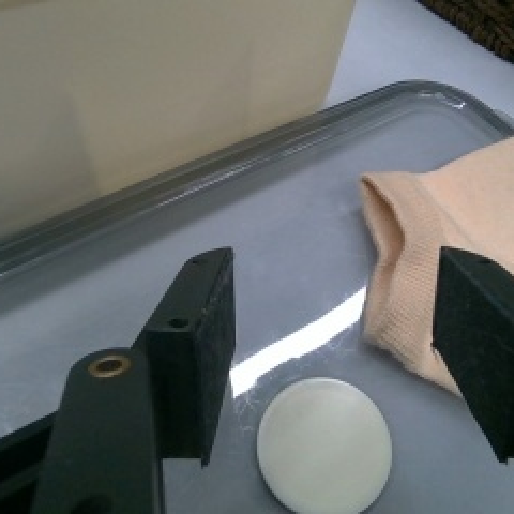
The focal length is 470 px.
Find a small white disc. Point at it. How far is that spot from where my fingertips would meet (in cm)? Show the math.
Where the fingertips would meet: pixel (327, 288), depth ≈ 11.4 cm
Small white disc: pixel (322, 444), depth ≈ 11.9 cm
Ahead = object depth - fingertip depth = 11.9 - 11.4 = 0.5 cm
Right of the fingertips ≈ -0.1 cm
Down from the fingertips ≈ 4.0 cm
Straight-line distance = sqrt(ahead^2 + right^2 + down^2) = sqrt(0.5^2 + (-0.1)^2 + 4.0^2) = 4.0 cm
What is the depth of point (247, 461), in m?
0.119
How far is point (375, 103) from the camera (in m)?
0.203
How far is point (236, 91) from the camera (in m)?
0.156
